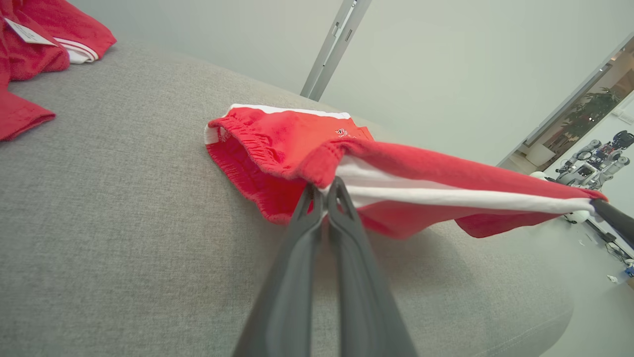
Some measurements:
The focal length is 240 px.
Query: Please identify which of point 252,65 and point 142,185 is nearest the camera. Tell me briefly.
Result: Point 142,185 is closest.
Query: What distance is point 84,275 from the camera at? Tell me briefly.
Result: 13.0 centimeters.
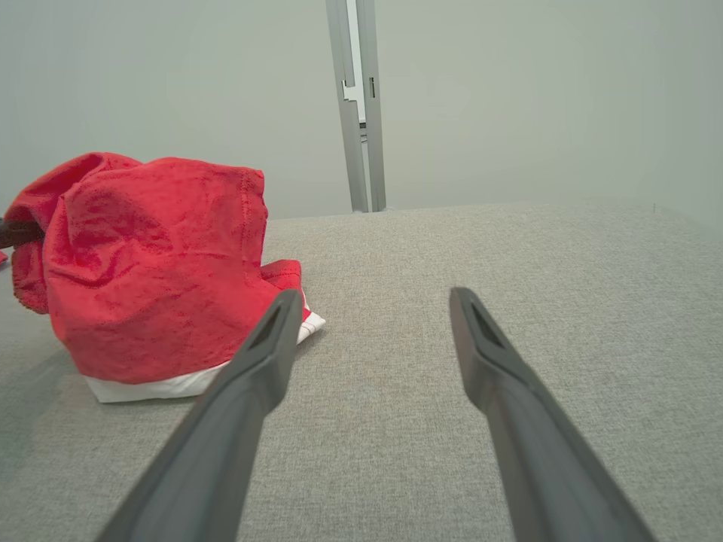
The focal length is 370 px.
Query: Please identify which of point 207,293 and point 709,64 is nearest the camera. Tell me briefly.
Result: Point 207,293 is closest.
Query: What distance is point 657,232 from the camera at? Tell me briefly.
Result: 38.5 centimeters.
